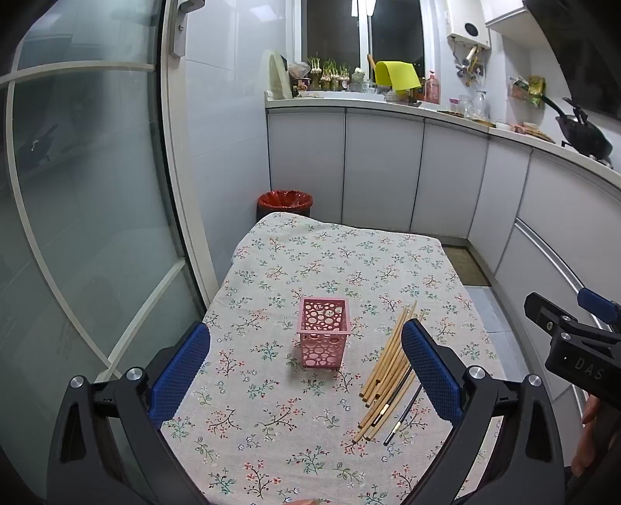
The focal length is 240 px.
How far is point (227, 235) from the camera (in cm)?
86.1
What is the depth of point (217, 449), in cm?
24.4
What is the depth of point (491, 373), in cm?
31.5
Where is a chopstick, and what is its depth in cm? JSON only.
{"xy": [417, 393], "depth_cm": 31.8}
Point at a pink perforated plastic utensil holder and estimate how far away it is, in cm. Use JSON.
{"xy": [318, 346], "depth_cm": 34.6}
